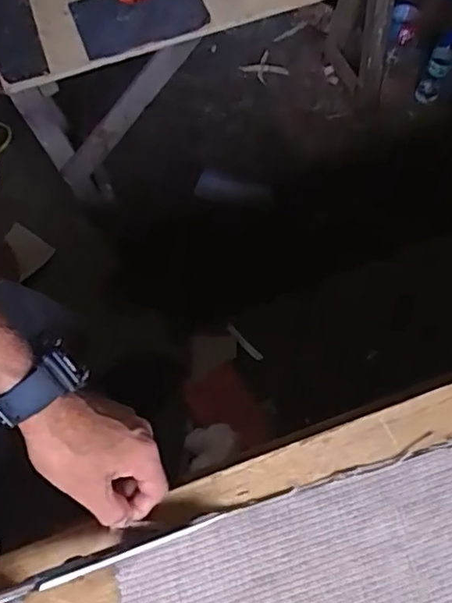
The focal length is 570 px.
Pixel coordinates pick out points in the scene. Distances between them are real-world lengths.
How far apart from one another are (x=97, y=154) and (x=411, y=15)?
0.953 m

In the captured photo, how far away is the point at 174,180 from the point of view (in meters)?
1.689

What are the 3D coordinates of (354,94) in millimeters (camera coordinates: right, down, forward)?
(375, -603, 1638)

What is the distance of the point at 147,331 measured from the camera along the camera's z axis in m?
1.384

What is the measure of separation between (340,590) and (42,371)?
28.5cm

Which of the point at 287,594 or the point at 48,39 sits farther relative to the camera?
the point at 48,39

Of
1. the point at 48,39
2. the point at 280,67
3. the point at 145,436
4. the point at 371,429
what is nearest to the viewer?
the point at 145,436

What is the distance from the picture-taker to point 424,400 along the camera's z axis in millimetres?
490

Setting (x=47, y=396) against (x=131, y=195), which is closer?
(x=47, y=396)

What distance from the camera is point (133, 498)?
0.448m

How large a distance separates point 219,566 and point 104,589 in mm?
95

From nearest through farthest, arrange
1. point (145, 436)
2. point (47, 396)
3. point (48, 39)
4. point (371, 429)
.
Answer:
point (47, 396)
point (145, 436)
point (371, 429)
point (48, 39)

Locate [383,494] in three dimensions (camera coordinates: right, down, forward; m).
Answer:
(0.131, 0.161, 0.462)

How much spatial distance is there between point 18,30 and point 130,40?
193 millimetres

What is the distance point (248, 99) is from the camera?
66.41 inches

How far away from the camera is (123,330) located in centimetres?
137.5

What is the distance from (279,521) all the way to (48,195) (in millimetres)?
1377

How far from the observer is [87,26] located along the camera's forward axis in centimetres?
104.3

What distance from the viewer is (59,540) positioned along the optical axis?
47.1cm

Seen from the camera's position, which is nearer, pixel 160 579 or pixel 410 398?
pixel 160 579

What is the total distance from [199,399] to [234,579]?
3.000 feet

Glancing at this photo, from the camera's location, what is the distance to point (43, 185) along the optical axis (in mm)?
1617

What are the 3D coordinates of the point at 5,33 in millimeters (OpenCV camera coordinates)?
(-384, -466, 1006)
